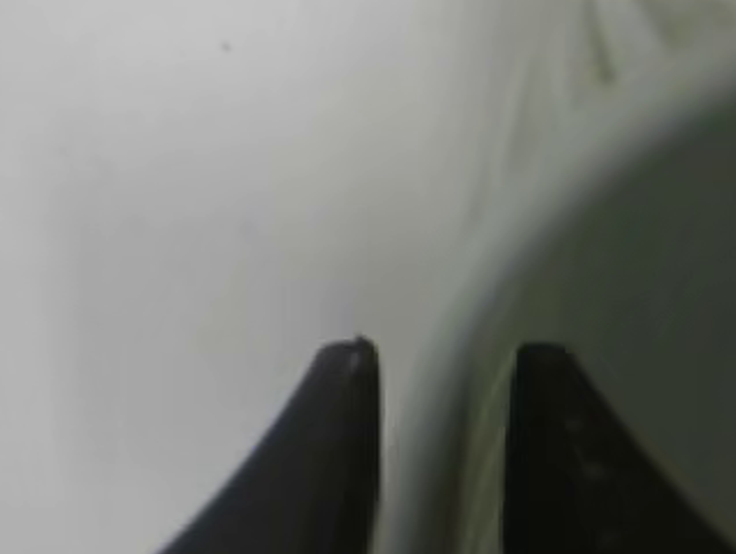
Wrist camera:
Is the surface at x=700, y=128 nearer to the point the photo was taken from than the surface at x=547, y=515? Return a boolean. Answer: False
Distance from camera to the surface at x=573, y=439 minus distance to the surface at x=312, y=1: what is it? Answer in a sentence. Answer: That's about -3.4 cm.
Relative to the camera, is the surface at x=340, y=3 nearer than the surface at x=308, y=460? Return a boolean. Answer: False
